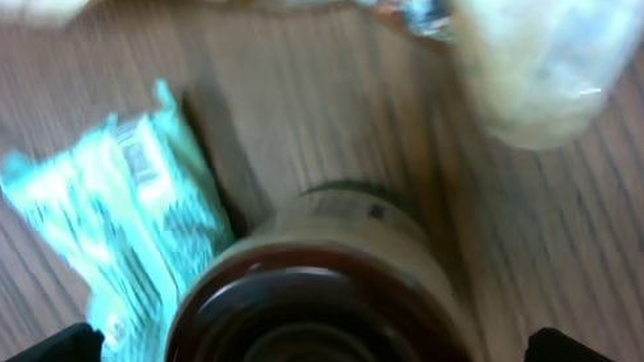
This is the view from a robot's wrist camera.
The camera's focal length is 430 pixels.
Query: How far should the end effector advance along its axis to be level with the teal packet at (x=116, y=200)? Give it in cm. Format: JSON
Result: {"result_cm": 6.4}
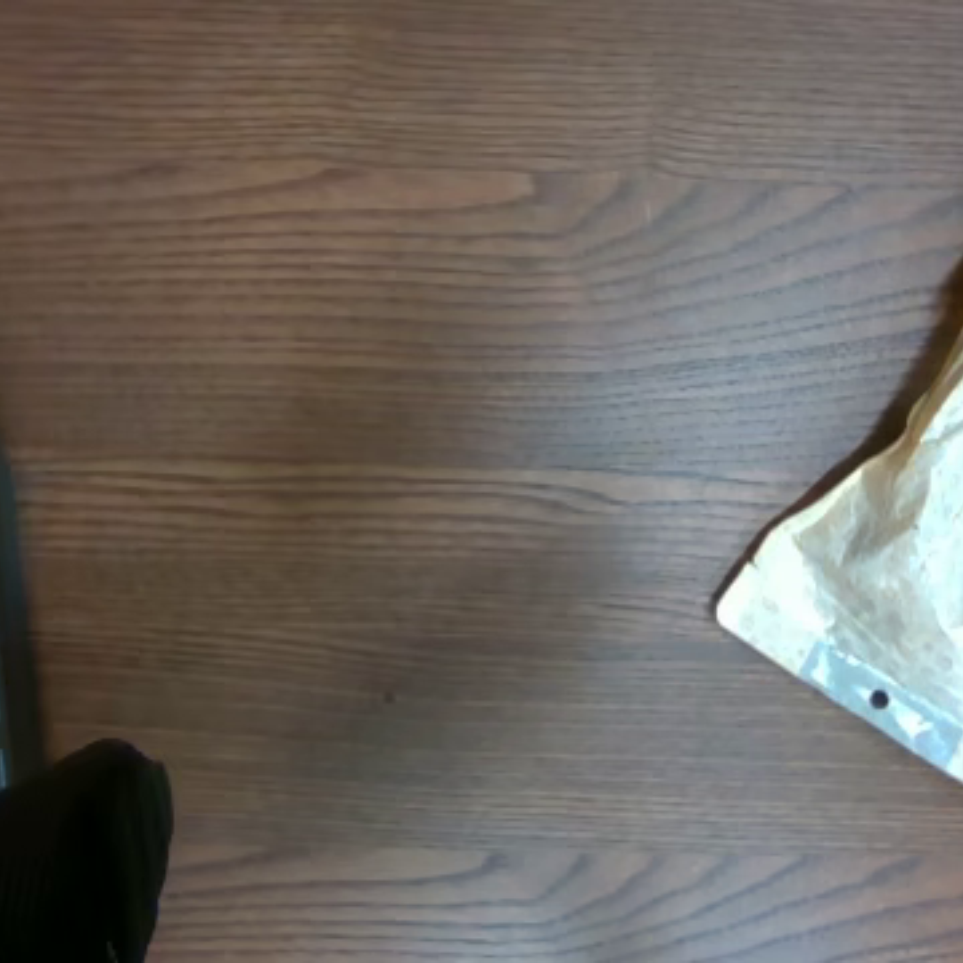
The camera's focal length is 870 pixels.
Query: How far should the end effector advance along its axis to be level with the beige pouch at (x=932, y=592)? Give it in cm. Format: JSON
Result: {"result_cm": 20.9}
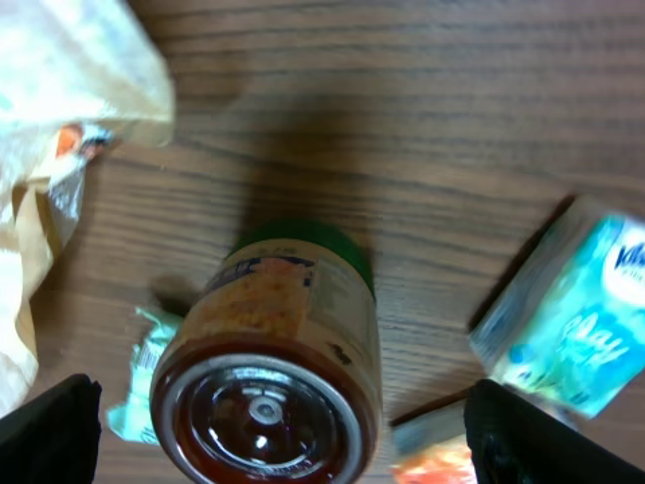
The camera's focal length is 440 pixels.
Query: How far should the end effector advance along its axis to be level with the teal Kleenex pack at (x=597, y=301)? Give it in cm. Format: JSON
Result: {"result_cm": 5.7}
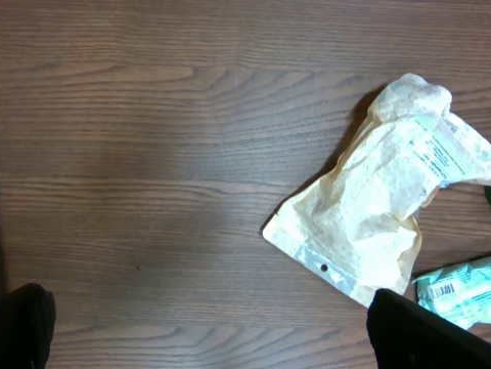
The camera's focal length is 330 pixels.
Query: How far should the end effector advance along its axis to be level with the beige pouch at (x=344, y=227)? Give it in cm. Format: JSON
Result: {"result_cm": 20.8}
